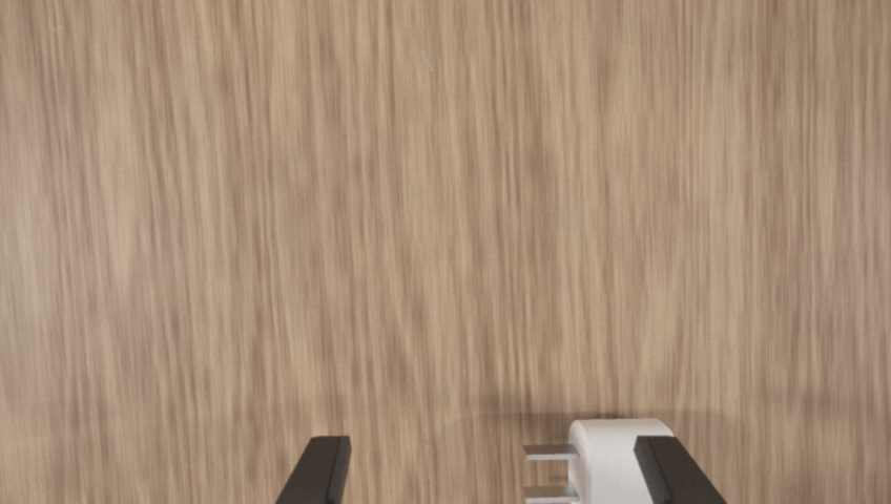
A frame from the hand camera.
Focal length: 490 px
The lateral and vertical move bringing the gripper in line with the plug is 3.0 cm right and 1.7 cm down.
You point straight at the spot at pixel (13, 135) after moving 13.7 cm left and 5.9 cm up.
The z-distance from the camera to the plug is 13.5 cm.
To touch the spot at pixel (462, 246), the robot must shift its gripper 0.7 cm left, 2.8 cm up and 4.9 cm forward.
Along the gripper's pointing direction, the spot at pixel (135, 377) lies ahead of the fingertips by 2.7 cm.
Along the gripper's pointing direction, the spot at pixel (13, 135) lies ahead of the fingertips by 5.8 cm.
